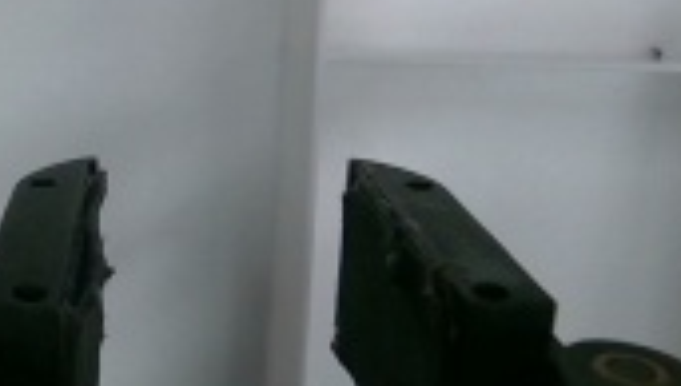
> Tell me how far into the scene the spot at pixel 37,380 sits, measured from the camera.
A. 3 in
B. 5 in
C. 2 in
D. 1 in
A. 3 in
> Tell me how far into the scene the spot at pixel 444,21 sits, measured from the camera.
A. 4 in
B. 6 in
B. 6 in
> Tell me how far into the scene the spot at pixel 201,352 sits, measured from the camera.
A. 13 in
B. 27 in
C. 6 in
C. 6 in
